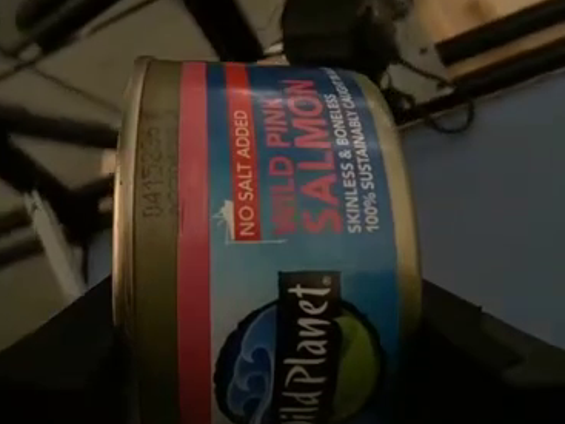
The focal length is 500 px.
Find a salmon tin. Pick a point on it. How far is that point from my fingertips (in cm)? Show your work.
Where the fingertips would meet: pixel (261, 266), depth ~ 10.9 cm
Salmon tin: pixel (262, 264), depth ~ 7.4 cm
Ahead = object depth - fingertip depth = 7.4 - 10.9 = -3.5 cm
Right of the fingertips ~ -0.3 cm
Down from the fingertips ~ -0.6 cm
Straight-line distance = sqrt(ahead**2 + right**2 + down**2) = sqrt((-3.5)**2 + (-0.3)**2 + (-0.6)**2) = 3.6 cm
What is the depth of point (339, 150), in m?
0.08
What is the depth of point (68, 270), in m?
0.56
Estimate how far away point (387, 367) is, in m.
0.08
